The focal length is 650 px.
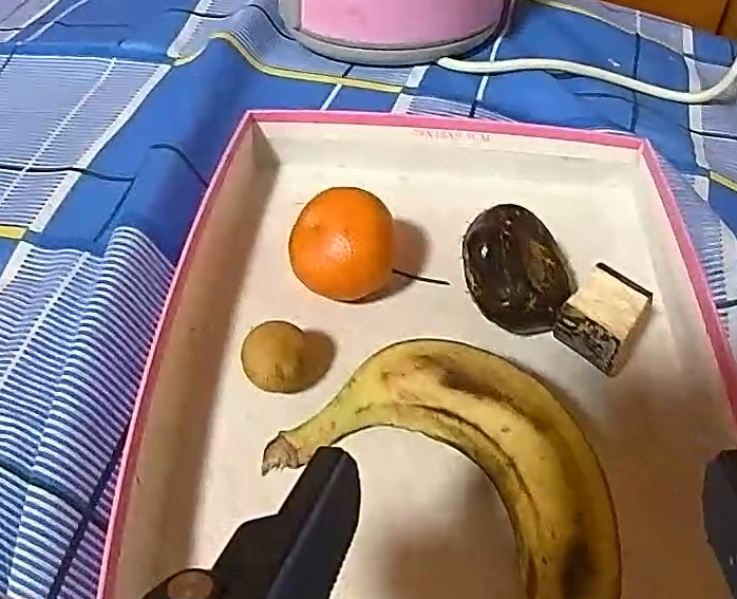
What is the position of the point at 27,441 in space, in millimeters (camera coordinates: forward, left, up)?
(206, 124, -49)

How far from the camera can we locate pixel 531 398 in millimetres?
189

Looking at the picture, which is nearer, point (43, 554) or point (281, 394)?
point (43, 554)

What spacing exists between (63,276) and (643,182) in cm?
25.9

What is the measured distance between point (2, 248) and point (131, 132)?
0.098 meters

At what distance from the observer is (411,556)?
0.604 ft

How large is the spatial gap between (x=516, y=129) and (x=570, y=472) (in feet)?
0.547

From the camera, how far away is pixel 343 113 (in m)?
0.282

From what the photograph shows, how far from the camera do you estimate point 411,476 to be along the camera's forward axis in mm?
201

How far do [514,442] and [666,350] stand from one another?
0.295 feet

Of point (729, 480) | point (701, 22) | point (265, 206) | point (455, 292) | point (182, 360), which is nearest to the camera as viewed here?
point (729, 480)

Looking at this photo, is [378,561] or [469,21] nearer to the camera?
[378,561]

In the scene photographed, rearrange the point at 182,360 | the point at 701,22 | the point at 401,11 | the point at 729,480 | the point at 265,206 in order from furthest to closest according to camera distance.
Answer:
the point at 701,22, the point at 401,11, the point at 265,206, the point at 182,360, the point at 729,480

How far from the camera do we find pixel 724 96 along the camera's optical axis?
36.6 cm

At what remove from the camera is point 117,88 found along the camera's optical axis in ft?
1.186

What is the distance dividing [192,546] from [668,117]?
1.100 ft

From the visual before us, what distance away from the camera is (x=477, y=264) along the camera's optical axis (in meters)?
0.219

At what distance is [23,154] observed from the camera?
1.068ft

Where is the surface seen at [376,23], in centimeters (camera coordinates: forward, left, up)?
(34.4, 0.1, 15.4)

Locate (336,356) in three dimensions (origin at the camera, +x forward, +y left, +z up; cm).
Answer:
(23.2, 1.2, -2.0)

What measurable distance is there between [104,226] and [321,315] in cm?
12.1

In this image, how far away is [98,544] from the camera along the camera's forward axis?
6.81 inches
